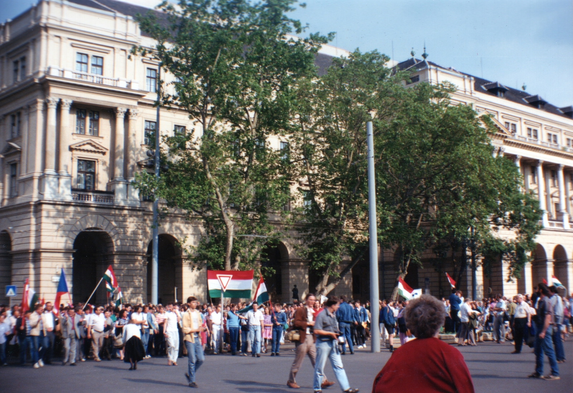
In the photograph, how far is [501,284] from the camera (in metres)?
56.8

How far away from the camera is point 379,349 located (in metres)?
20.8

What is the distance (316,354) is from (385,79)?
28.2 meters

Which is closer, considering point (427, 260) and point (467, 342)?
point (467, 342)

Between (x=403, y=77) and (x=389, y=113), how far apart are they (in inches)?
87.1

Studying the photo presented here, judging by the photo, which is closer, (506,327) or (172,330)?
(172,330)

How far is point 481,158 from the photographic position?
38.0 m

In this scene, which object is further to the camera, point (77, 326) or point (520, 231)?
point (520, 231)

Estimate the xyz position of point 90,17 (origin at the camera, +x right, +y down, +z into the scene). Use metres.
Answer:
(-12.49, -11.44, 40.41)

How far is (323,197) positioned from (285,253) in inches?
450

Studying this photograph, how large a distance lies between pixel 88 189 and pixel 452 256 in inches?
1040

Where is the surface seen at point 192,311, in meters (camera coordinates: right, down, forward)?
(-2.06, 2.52, 13.85)

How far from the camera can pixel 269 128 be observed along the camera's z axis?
34156mm

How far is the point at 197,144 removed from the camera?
112ft

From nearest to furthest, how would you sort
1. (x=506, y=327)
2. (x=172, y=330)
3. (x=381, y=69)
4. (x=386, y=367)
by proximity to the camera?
(x=386, y=367)
(x=172, y=330)
(x=506, y=327)
(x=381, y=69)

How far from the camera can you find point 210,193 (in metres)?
32.9

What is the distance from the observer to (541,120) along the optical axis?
227 feet

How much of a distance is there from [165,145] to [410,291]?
2279cm

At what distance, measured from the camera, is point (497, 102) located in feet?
210

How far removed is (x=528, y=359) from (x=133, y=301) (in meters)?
27.9

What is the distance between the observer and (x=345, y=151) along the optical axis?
3788 cm

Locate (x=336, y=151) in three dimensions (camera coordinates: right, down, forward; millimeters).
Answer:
(3048, -2701, 38438)

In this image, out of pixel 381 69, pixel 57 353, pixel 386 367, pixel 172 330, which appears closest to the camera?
pixel 386 367
